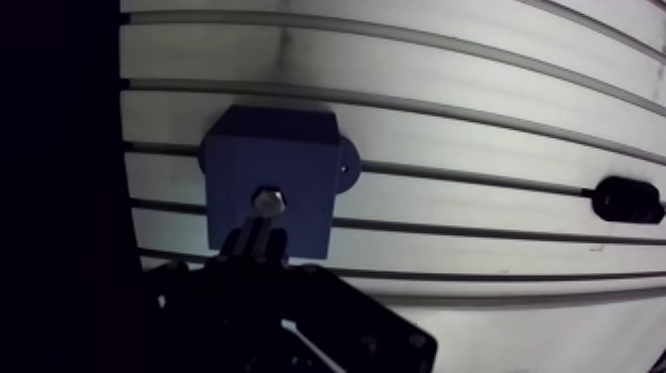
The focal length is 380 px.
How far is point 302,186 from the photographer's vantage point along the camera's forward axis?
0.212m

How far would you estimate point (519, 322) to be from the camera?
14.05 inches

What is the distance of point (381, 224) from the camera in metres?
0.314

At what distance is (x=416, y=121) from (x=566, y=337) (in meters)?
0.340

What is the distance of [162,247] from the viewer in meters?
0.310

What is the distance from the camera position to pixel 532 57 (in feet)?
0.805

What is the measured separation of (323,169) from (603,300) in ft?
1.293

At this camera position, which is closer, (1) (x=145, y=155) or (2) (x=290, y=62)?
(2) (x=290, y=62)

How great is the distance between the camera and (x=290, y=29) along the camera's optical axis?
0.776 feet

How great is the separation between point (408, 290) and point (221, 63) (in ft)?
0.824

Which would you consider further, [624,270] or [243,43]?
[624,270]

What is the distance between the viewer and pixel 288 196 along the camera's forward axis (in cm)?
21.5

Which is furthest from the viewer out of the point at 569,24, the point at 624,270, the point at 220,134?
the point at 624,270

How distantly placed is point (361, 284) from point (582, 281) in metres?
0.259

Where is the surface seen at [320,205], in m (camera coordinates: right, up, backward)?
(-0.005, -0.005, -0.217)

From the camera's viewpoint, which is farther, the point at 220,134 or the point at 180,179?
the point at 180,179

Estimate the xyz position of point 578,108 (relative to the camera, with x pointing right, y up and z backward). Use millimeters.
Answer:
(210, 74, -264)

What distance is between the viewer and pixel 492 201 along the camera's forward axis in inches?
11.86

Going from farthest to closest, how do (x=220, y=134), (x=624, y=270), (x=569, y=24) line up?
1. (x=624, y=270)
2. (x=569, y=24)
3. (x=220, y=134)

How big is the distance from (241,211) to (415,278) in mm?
190

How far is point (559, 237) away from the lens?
328mm

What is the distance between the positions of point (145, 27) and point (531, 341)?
1.609 ft

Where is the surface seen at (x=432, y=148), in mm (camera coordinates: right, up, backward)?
(78, 37, -279)
